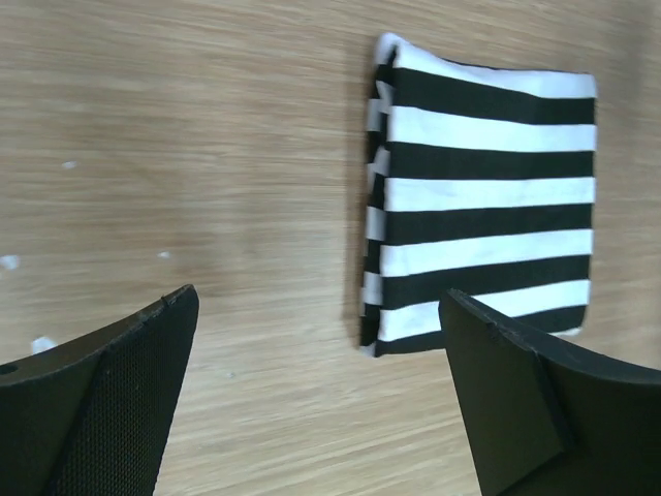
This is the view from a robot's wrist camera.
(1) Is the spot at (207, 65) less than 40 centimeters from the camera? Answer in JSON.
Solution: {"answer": true}
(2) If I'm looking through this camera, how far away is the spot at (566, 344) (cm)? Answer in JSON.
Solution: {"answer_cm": 9.4}
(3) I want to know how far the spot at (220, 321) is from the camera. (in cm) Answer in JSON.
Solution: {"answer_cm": 22.4}
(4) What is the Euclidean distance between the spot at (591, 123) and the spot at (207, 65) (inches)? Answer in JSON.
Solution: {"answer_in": 10.6}
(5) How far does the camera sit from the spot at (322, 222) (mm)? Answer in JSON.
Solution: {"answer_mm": 242}
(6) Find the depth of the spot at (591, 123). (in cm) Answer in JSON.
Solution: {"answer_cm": 29.5}
